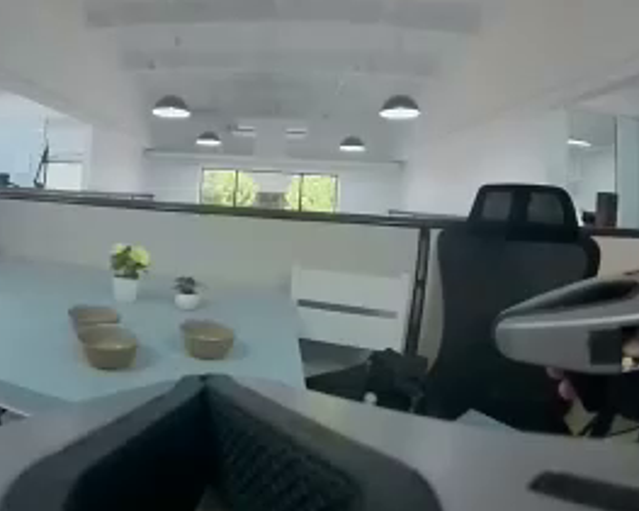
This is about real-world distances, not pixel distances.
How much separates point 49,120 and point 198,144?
8.663 feet

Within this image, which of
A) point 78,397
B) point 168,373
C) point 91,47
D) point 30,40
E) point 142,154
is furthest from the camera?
point 142,154

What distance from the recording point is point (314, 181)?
6.15 metres

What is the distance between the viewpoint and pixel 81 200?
1.13 m

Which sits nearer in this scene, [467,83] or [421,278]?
[421,278]

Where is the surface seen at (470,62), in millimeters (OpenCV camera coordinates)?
(2140, -2448, 4567)

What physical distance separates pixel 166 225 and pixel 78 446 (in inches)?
48.24

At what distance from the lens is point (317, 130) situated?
6218mm

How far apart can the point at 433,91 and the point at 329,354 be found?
530.3 centimetres

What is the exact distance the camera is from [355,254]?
128.0 cm

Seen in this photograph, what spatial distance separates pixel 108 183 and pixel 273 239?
17.197 feet

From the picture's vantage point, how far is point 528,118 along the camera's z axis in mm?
3869

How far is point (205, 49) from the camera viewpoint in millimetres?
4558

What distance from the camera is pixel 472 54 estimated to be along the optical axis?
4496 mm

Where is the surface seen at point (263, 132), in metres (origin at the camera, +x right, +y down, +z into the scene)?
(-0.916, -2.149, 6.164)

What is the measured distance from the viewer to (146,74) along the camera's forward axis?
4967 mm

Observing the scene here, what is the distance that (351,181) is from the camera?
6.23 meters

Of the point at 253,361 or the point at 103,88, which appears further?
the point at 103,88

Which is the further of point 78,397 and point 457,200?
point 457,200

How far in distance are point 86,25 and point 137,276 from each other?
16.328ft

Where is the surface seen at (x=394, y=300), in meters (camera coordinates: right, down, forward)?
(0.232, 0.139, 1.182)

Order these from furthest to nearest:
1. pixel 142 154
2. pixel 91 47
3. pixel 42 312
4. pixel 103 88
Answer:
pixel 142 154, pixel 103 88, pixel 91 47, pixel 42 312

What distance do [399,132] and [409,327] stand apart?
5.42 m
